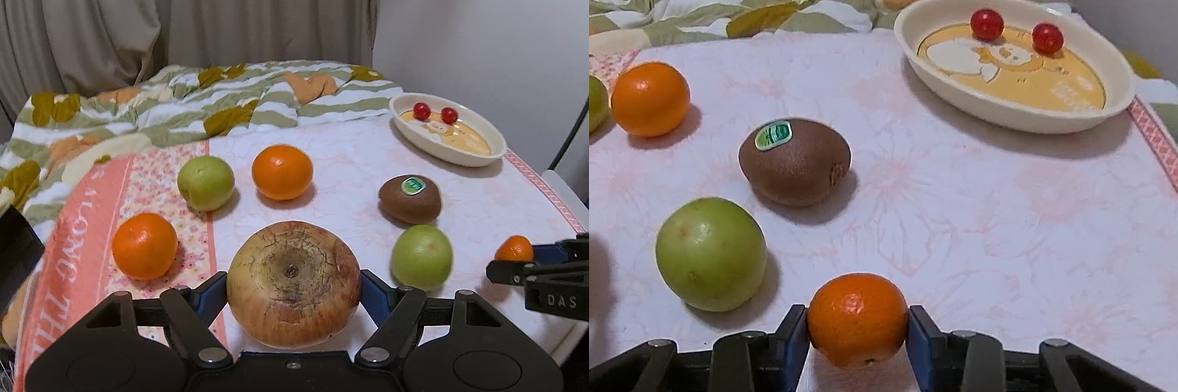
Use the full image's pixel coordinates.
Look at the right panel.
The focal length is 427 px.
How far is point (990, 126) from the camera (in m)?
0.280
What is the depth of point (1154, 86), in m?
0.472
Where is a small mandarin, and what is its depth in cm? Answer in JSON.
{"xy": [858, 318], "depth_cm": 12.7}
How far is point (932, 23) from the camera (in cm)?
34.9
